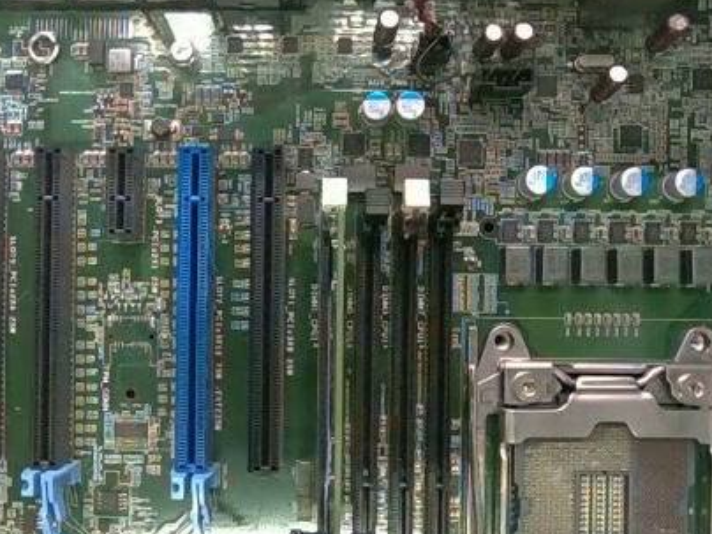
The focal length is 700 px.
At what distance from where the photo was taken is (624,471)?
19.9 cm

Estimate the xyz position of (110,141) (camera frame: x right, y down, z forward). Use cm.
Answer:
(-7.2, -3.6, 19.9)

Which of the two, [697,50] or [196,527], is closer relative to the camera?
[196,527]

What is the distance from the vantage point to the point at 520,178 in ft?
0.671

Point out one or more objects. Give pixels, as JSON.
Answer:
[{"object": "ram", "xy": [339, 378]}]

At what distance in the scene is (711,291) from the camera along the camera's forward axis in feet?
0.676

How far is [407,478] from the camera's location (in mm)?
196

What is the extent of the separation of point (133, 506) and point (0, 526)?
0.039 metres

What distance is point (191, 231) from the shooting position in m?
0.192

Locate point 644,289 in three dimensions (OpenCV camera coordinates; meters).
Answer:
(0.082, 0.007, 0.205)

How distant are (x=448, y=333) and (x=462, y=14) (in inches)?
3.62

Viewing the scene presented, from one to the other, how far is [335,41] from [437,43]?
0.101 feet

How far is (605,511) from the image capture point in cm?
19.8

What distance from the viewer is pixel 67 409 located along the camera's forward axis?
0.632ft

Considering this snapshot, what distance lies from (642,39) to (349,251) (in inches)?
4.13

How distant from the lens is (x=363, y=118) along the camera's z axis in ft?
0.663
